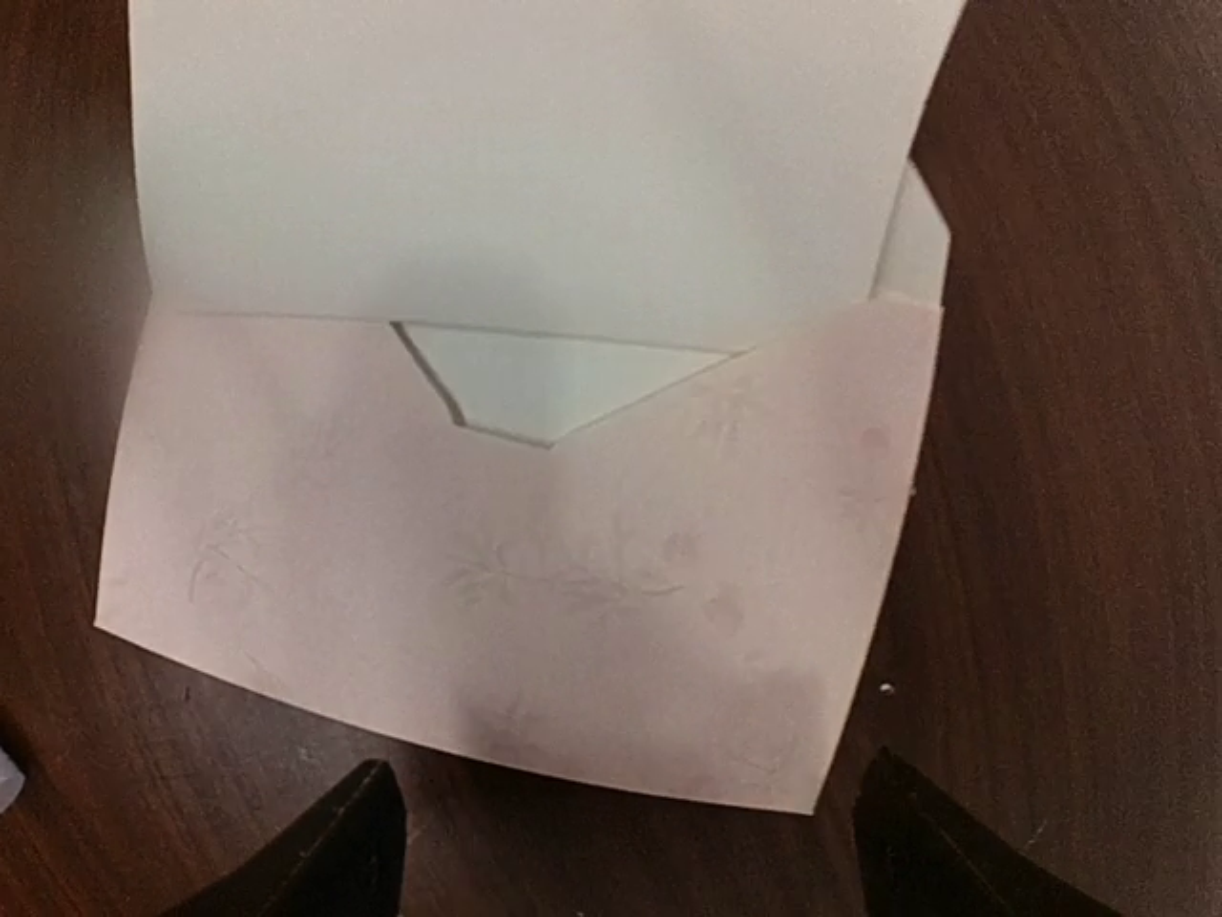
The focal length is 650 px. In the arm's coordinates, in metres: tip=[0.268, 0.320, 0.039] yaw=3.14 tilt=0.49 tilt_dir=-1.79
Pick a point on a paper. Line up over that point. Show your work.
Paper: pixel (621, 170)
Going straight down, the gripper lands at: (615, 744)
Error right in the picture ≈ 0.000 m
Error up in the picture ≈ 0.100 m
Picture right, in the arm's axes = (cos(yaw), sin(yaw)) = (cos(3.14), sin(3.14)) = (-1.000, 0.002)
Picture up, in the arm's axes = (-sin(yaw), cos(yaw)) = (-0.002, -1.000)
Move = error right × picture right + error up × picture up = 0.000 × (-1.000, 0.002) + 0.100 × (-0.002, -1.000) = (0.000, -0.100) m
Target = tip + move = (0.268, 0.320) + (0.000, -0.100) = (0.268, 0.220) m
Length of the move = √(0.000² + (-0.100)²) = 0.100 m
Lined up to begin with (within 0.02 m)? 0.100 ≥ 0.02, so no
